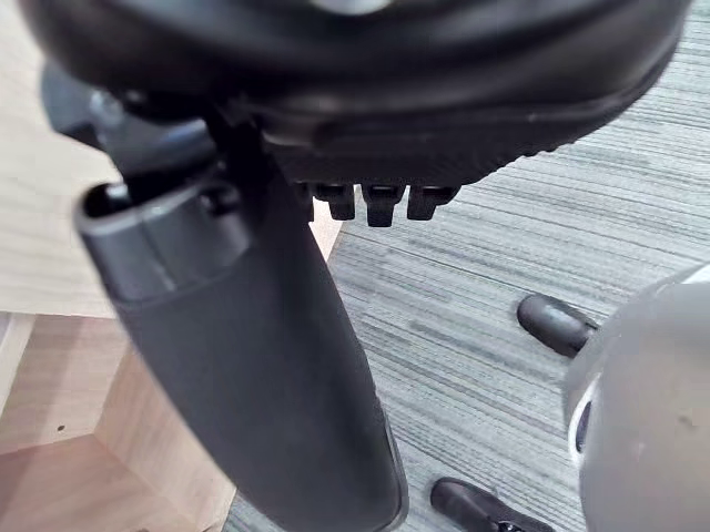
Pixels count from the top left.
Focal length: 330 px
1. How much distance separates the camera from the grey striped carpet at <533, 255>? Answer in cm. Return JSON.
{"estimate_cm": 56.6}
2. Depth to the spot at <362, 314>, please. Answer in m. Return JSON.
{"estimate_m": 0.660}
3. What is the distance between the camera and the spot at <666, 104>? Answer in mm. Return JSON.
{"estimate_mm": 527}
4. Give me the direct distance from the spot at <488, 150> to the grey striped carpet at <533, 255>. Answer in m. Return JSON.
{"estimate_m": 0.565}
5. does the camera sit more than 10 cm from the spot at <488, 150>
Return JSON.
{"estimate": false}
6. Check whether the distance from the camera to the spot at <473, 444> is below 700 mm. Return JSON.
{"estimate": true}
